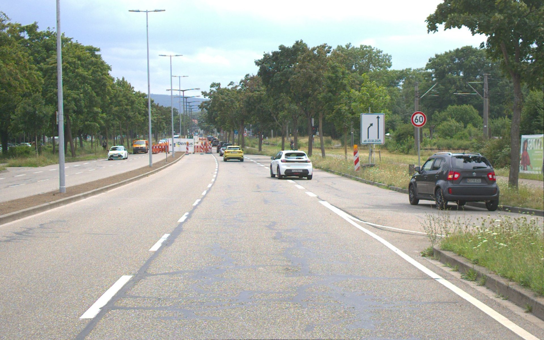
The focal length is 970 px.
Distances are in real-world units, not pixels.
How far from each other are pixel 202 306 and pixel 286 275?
2419 millimetres

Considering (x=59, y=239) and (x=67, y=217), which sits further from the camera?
(x=67, y=217)

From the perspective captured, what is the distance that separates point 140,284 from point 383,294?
2694mm

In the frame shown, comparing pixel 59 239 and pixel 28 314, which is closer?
pixel 28 314

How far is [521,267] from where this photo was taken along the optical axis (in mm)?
10416

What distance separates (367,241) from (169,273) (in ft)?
16.6

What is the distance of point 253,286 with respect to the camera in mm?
10796

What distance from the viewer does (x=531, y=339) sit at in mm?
8029

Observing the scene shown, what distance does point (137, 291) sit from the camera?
34.1 ft

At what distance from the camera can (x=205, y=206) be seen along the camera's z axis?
25528mm

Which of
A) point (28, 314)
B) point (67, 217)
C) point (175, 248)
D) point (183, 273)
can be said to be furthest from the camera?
point (67, 217)

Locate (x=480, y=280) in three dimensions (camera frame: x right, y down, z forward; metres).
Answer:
(2.48, 1.34, 11.44)

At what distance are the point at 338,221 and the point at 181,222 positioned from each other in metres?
3.43

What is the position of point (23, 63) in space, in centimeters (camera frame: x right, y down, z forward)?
(-1758, -732, 6926)

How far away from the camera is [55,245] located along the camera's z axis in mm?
15231

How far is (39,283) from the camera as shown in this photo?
35.9 feet

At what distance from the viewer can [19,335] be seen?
795 centimetres

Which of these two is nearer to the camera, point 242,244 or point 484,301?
point 484,301

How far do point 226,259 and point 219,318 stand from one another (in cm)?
471

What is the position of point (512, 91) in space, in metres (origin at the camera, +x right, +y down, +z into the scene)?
(7.45, -2.30, 29.83)

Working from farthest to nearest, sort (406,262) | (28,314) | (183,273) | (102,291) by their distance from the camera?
(406,262) > (183,273) > (102,291) > (28,314)

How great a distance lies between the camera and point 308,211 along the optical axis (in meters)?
24.3

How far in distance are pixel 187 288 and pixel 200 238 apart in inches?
239
